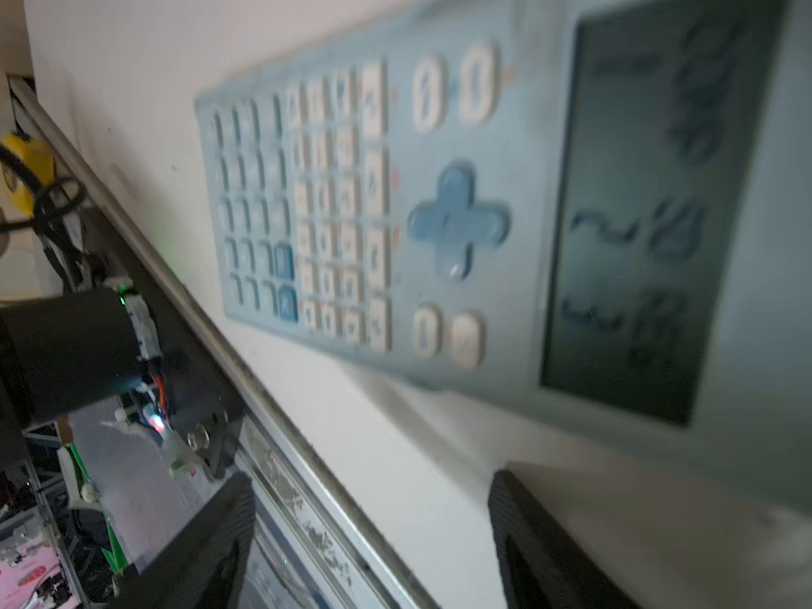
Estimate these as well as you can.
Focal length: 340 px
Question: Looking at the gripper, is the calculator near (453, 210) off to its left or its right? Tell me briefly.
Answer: To center on the calculator near (453, 210), the arm must translate right.

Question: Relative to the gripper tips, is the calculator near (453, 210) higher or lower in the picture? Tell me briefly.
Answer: The calculator near (453, 210) is higher in the picture.

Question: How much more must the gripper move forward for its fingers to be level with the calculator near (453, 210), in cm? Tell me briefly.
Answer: The axial distance from the jaws to the calculator near (453, 210) is 1.2 cm.

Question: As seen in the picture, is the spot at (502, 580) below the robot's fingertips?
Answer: Yes.

